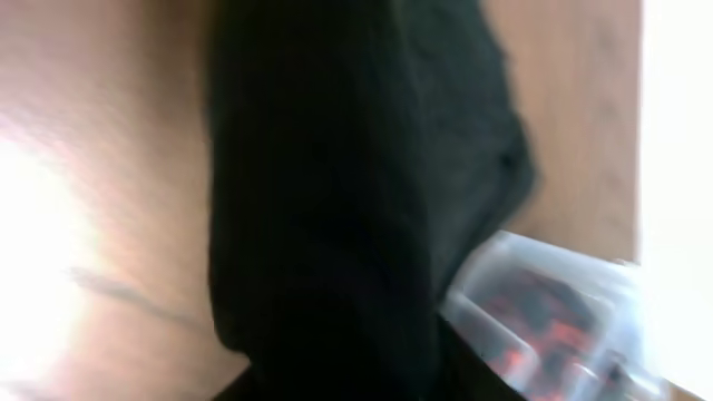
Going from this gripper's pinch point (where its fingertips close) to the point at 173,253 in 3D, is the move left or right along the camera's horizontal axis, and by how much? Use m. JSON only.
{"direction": "left", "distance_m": 0.094}

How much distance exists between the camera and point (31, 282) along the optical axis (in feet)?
0.50

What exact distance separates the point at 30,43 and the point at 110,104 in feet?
0.10

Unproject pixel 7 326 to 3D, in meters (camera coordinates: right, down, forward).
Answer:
(-0.150, 0.054, 0.153)

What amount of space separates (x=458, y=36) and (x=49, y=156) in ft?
0.79

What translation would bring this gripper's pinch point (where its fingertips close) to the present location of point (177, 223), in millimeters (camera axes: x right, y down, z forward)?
(-90, -23, 84)

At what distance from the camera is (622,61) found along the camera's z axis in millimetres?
389

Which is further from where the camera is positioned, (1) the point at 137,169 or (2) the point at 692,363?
(2) the point at 692,363

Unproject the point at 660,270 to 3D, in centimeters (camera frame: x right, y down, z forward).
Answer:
(58.4, 13.4, 69.4)

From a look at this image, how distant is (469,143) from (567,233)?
24.9 centimetres

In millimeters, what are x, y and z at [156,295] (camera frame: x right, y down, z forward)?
(-104, 49, 184)

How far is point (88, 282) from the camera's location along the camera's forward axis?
165 millimetres

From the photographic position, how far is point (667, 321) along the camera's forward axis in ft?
2.61

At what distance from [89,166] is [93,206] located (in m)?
0.02

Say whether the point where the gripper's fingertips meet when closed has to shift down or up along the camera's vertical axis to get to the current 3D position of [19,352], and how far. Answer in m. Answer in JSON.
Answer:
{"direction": "down", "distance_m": 0.033}

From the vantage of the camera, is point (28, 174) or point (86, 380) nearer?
point (28, 174)

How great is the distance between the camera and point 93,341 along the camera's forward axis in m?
0.17

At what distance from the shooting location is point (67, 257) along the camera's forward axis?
15.8 cm

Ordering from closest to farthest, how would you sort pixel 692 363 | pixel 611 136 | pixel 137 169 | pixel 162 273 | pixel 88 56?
pixel 88 56 → pixel 137 169 → pixel 162 273 → pixel 611 136 → pixel 692 363

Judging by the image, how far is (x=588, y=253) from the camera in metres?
0.51

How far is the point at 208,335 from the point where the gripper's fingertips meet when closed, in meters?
0.15

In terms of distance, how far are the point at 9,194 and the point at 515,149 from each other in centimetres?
33.4

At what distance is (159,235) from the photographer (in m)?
0.18

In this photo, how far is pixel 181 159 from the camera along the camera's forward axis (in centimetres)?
17.2

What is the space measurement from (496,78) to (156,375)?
11.94 inches

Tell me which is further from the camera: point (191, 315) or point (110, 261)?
point (191, 315)

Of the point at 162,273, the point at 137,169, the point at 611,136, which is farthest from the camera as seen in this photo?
the point at 611,136
